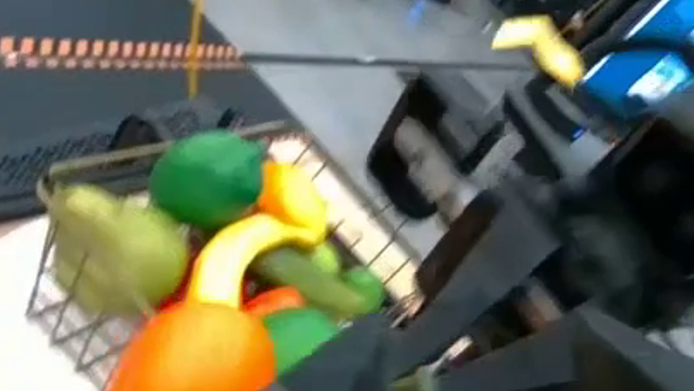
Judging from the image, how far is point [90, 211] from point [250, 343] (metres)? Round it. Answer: 0.27 metres
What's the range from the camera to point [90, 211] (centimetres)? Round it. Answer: 36 centimetres
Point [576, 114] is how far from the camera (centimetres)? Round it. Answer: 125 centimetres
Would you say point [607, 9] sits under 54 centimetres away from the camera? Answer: nope
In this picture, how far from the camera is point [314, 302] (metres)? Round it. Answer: 0.46 metres
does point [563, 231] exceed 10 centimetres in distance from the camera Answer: yep
